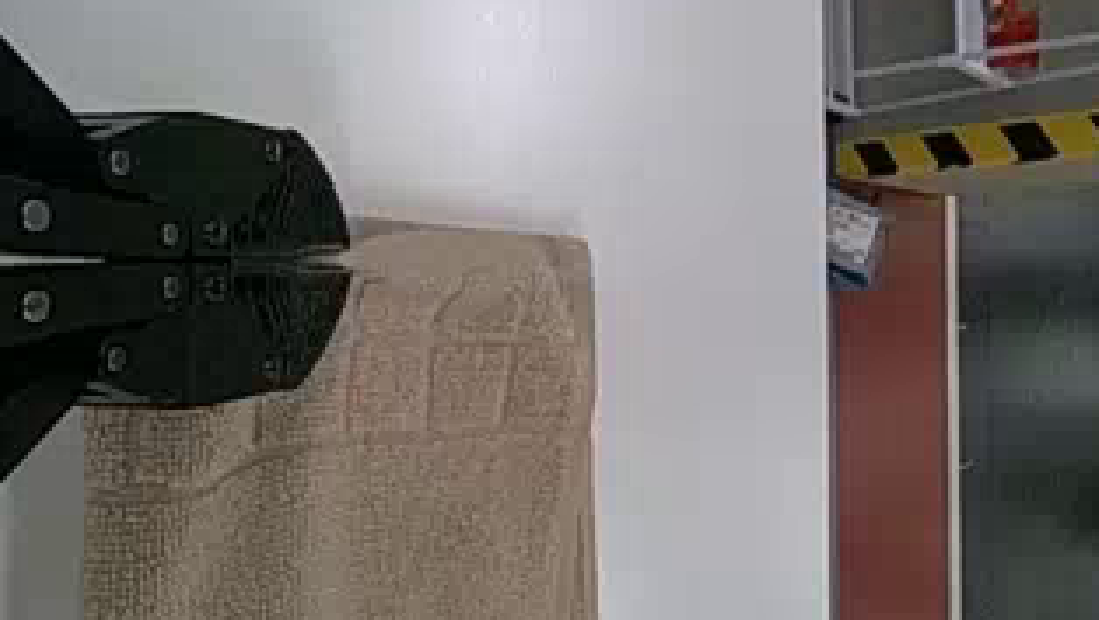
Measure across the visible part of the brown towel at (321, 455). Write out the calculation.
Real size: about 16.1 cm
Endpoints: (89, 455), (589, 455)
Apparent size = 589 - 89 = 500 px
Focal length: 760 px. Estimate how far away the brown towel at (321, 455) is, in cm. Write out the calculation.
Depth = focal length * real size / apparent size = 760 * 16.1 / 500 = 24.5 cm
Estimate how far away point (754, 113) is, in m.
0.389
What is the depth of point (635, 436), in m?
0.324
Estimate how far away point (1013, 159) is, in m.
1.817
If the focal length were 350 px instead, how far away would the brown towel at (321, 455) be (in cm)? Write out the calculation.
Depth = focal length * real size / apparent size = 350 * 16.1 / 500 = 11.3 cm
